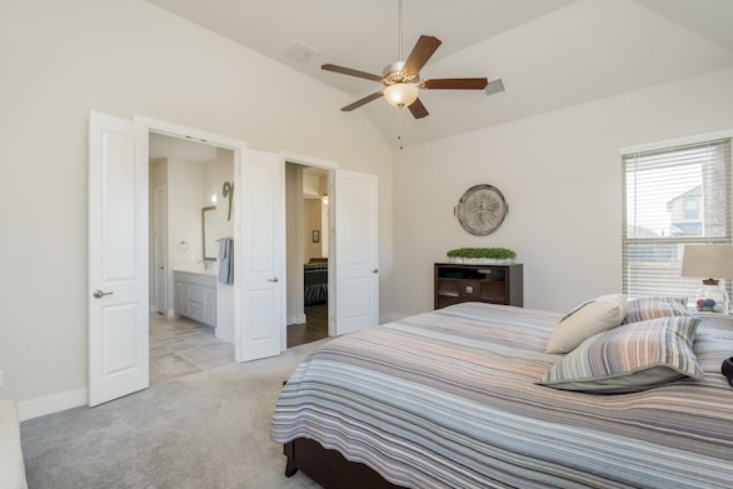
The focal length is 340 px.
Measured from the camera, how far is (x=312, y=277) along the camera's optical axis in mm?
7174

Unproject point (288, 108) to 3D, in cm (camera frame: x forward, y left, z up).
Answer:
(438, 99, 173)

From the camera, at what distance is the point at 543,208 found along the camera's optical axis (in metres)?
4.23

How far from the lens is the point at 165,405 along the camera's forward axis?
9.00 feet

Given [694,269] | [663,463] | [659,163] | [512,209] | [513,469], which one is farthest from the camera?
[512,209]

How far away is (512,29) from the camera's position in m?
3.48

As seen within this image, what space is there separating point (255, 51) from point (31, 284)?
10.3 feet

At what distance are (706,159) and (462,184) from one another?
2.56 meters

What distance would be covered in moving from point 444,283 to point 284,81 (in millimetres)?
3331

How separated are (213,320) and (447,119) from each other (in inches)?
179

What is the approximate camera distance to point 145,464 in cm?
198

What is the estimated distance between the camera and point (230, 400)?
2823mm

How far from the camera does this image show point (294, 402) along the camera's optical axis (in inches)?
69.6

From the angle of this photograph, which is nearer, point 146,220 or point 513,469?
point 513,469

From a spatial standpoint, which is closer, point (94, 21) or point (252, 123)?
point (94, 21)

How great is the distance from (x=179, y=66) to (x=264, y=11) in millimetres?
1002

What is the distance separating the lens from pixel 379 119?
17.6ft

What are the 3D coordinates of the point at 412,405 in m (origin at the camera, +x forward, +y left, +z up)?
(1.34, -0.18, -0.64)

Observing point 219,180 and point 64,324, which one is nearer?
point 64,324

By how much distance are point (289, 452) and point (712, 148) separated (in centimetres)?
442

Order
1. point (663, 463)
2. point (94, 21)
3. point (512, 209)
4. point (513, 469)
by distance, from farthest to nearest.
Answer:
1. point (512, 209)
2. point (94, 21)
3. point (513, 469)
4. point (663, 463)

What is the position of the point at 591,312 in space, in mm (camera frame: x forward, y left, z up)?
(1710, -1146, -345)

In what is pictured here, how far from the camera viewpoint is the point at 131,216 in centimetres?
303
